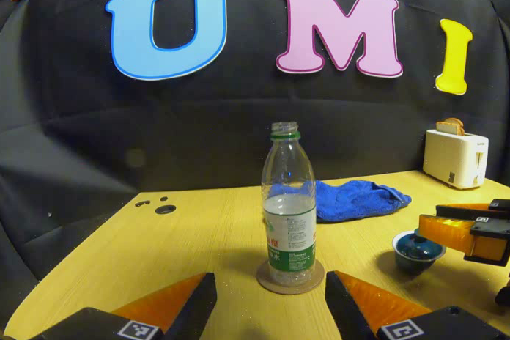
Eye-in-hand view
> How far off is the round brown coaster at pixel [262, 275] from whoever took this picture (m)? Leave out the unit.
0.291
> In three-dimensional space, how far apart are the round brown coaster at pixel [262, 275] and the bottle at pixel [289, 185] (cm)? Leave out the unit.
16.0
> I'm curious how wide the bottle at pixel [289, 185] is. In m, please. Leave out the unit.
0.054
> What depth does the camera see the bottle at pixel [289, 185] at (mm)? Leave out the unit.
228
